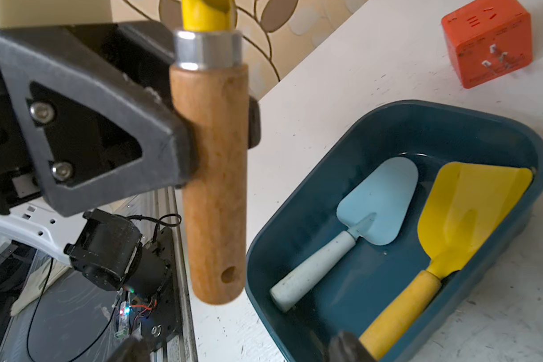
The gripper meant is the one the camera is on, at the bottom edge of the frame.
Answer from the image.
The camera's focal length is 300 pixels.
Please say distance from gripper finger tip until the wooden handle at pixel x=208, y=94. 2.9 in from the fingertips.
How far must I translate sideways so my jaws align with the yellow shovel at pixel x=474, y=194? Probably 7.5 in right.
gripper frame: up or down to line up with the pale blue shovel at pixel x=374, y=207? Go down.
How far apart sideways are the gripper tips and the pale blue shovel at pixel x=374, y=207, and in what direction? Something like 5.7 in right.
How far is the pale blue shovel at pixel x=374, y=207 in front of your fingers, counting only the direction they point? The pale blue shovel at pixel x=374, y=207: 8.0 in.
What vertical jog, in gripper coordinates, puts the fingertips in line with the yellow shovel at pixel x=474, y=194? Move the gripper 0.9 in down.
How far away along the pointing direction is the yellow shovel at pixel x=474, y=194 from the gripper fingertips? 5.7 in forward.
